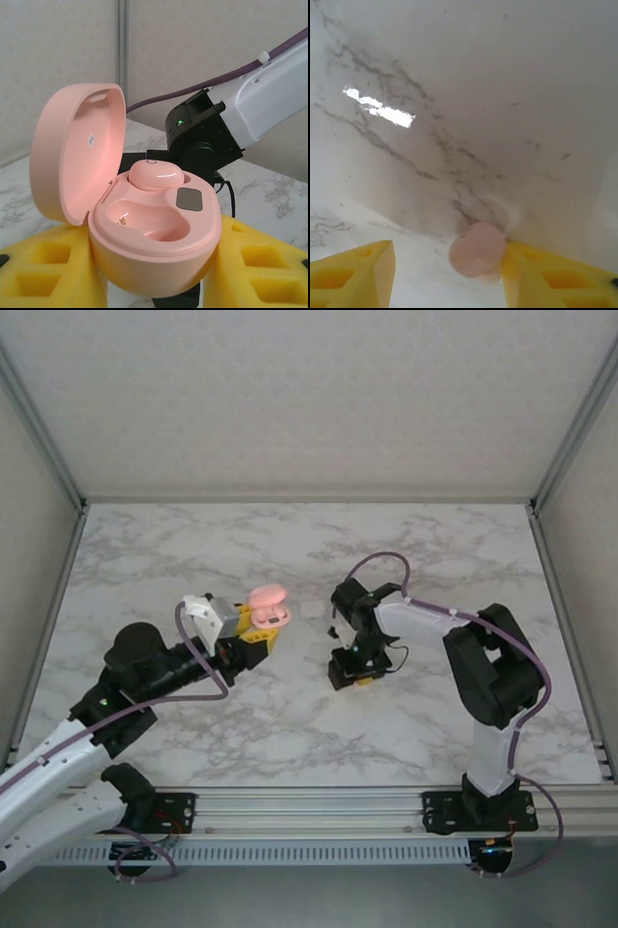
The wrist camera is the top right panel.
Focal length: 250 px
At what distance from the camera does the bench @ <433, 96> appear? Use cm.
Roughly 7.0 cm.

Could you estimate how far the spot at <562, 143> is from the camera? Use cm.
Roughly 6.9 cm.

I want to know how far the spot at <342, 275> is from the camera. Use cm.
Roughly 6.9 cm.

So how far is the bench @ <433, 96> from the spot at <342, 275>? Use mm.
Roughly 57 mm.

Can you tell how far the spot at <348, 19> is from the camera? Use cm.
Roughly 6.5 cm.

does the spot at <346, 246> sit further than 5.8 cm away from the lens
Yes.

